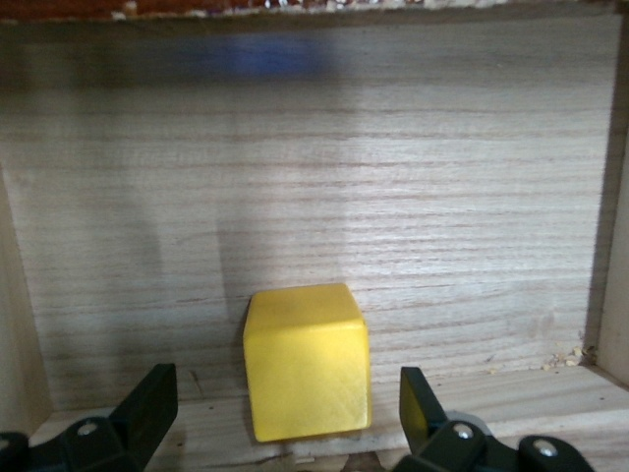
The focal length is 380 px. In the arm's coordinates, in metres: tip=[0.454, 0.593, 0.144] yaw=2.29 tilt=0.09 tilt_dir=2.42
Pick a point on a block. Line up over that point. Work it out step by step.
Block: pixel (308, 361)
Spot straight below the gripper: (291, 376)
Gap right in the picture ≈ 0.005 m
Gap up in the picture ≈ 0.014 m
Picture right, in the arm's axes = (cos(yaw), sin(yaw)) = (cos(2.29), sin(2.29)) = (-0.659, 0.752)
Picture up, in the arm's axes = (-sin(yaw), cos(yaw)) = (-0.752, -0.659)
Move = gap right · picture right + gap up · picture up = 0.005 · (-0.659, 0.752) + 0.014 · (-0.752, -0.659) = (-0.014, -0.005) m
New position = tip + move = (0.454, 0.593) + (-0.014, -0.005) = (0.440, 0.588) m
Length of the move = √((-0.014)² + (-0.005)²) = 0.015 m
Lined up before moving (within 0.02 m)? 0.015 < 0.02, so yes
